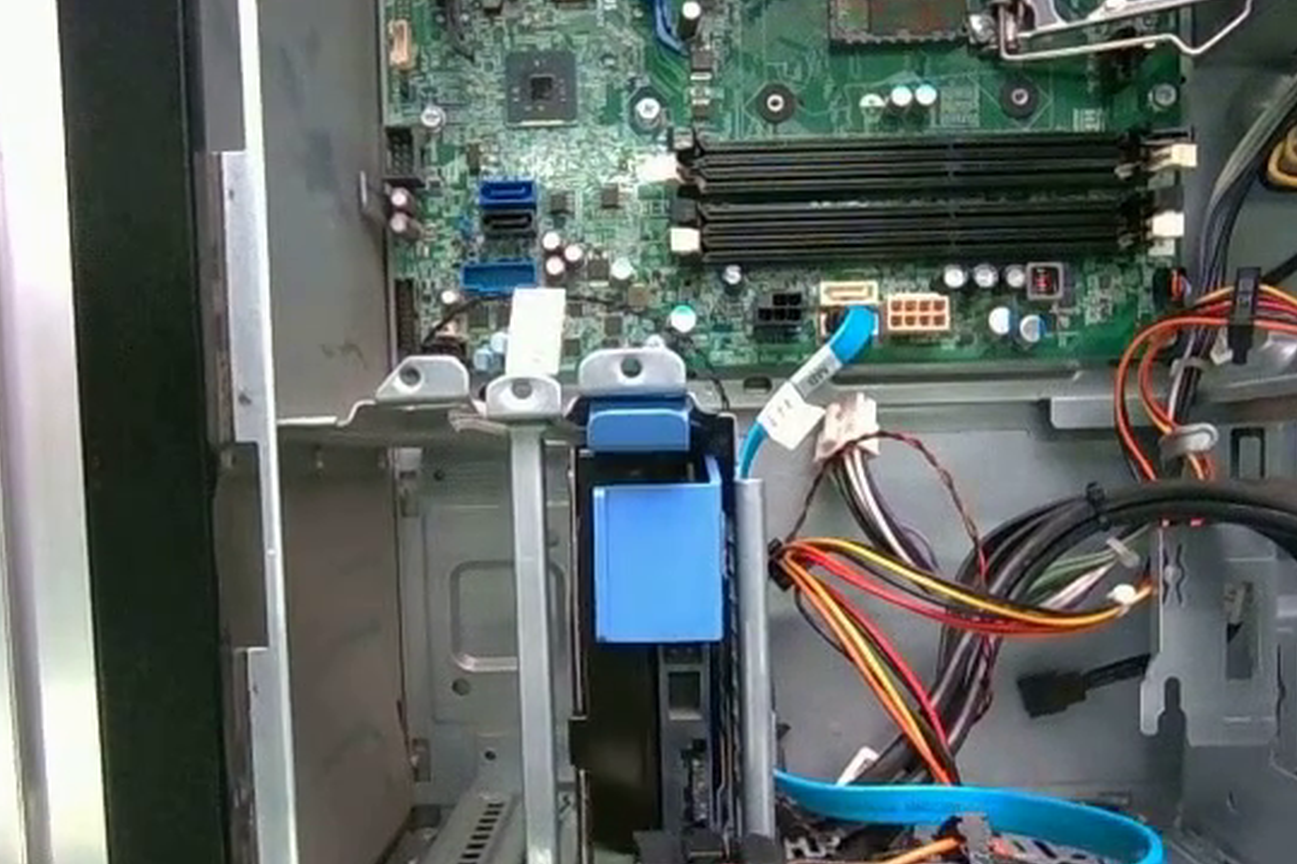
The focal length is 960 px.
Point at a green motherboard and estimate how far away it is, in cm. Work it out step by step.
Pixel: (691, 123)
Opposite edges: (391, 146), (1139, 146)
Apparent span = 1139 - 391 = 748 px
Actual span ≈ 22.5 cm
Distance = focal length · actual span / apparent span = 960 · 22.5 / 748 = 28.9 cm
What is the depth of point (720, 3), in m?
0.290
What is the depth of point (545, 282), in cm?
29.3
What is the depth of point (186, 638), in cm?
14.2
